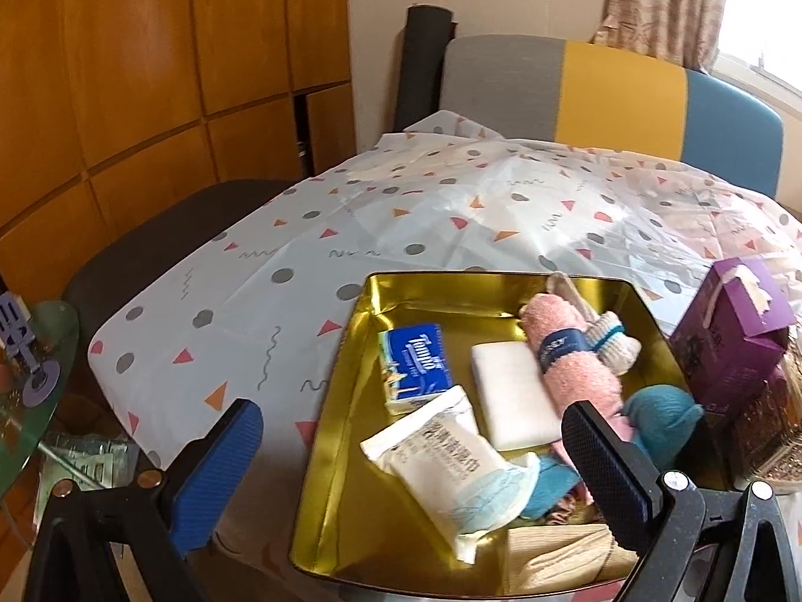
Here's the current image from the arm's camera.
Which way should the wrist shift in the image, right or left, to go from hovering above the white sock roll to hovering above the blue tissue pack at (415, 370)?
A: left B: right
A
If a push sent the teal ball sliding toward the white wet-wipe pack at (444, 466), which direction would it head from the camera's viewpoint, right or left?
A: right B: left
B
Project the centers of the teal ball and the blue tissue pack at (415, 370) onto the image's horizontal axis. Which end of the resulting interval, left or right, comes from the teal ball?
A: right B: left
A
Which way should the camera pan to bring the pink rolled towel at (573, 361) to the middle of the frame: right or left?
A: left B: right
B
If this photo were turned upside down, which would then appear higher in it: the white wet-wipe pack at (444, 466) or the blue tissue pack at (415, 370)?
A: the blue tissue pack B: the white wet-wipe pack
B
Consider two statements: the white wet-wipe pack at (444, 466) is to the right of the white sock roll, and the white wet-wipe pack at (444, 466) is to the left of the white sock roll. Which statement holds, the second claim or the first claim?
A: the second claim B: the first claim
A
